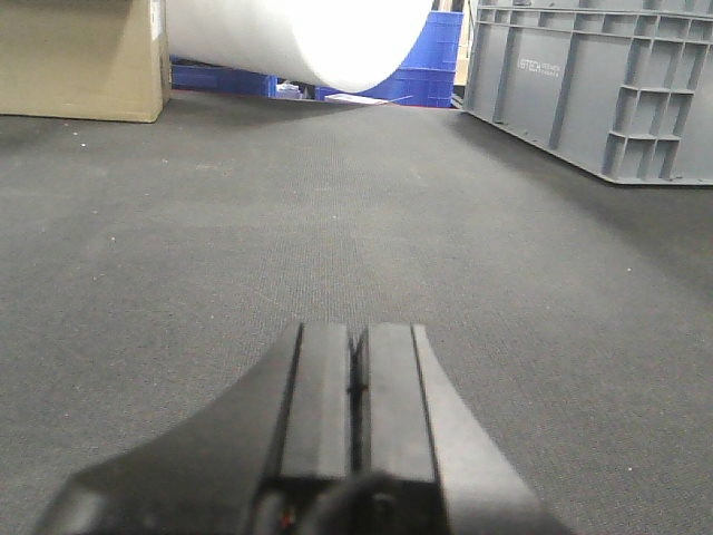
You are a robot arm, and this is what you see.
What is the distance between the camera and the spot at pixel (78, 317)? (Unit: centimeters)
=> Looks like 37.9 centimeters.
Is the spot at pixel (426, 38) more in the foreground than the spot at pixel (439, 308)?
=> No
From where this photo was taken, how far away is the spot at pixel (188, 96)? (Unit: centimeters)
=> Its depth is about 118.1 centimeters.
